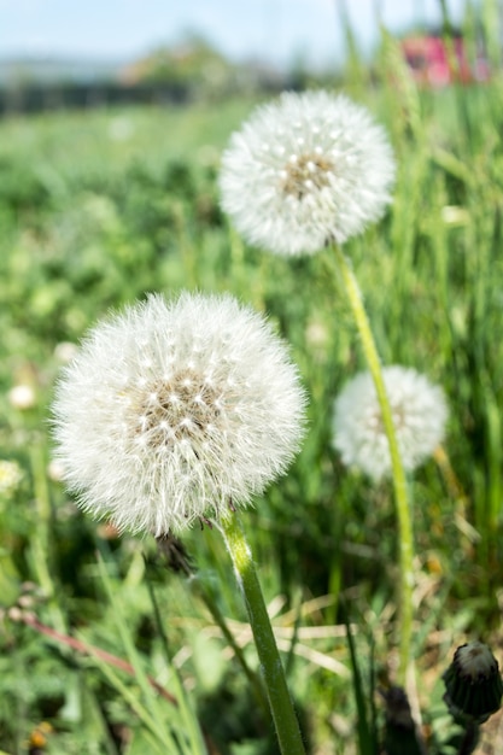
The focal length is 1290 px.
Depth of the dandelion seed @ (177, 414) from the viewer? [cm] Answer: 25.9 cm
Which of the two, the green stem @ (395, 463) or point (170, 505), is further from the camera? Answer: the green stem @ (395, 463)
What's the camera depth reading for point (163, 416)? [cm] Answer: 26.0 cm
